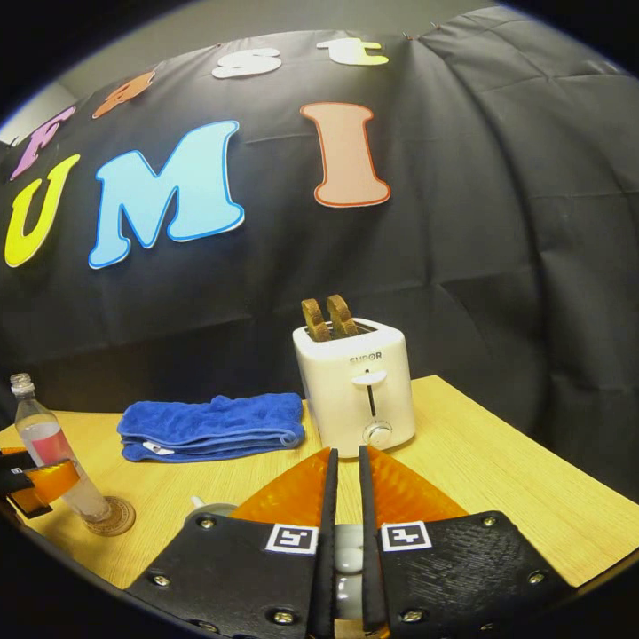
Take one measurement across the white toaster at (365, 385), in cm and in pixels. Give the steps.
Physical size ≈ 12.1 cm
Opposite edges: (306, 395), (410, 378)
Apparent size = √((410 - 306)² + (395 - 378)²) = 105 px
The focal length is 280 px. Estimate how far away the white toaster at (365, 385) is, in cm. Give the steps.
Depth = focal length × physical size / apparent size = 280 × 12.1 / 105 = 32.3 cm
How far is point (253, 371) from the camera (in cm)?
50.1
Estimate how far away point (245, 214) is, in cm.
45.3
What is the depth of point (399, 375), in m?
0.31
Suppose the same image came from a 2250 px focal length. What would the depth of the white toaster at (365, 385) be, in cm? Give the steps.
Depth = focal length × physical size / apparent size = 2250 × 12.1 / 105 = 259.3 cm
